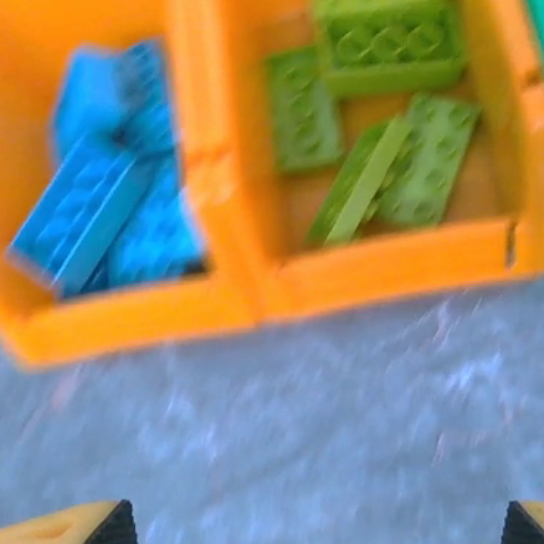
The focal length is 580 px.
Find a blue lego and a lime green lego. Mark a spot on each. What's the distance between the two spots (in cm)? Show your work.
Blue lego: pixel (99, 184), depth: about 25.8 cm
Lime green lego: pixel (305, 113), depth: about 28.1 cm
Offset in the image plane: about 10.0 cm
Depth offset = 28.1 - 25.8 = 2.3 cm
Total distance = sqrt(offset in the image plane^2 + depth offset^2) = sqrt(10.0^2 + 2.3^2) = 10.3 cm
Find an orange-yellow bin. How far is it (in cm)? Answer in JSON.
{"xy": [13, 18], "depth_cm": 27.5}
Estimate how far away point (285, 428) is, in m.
0.27
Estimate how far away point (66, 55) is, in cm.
30.0
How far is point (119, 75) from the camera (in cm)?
27.2
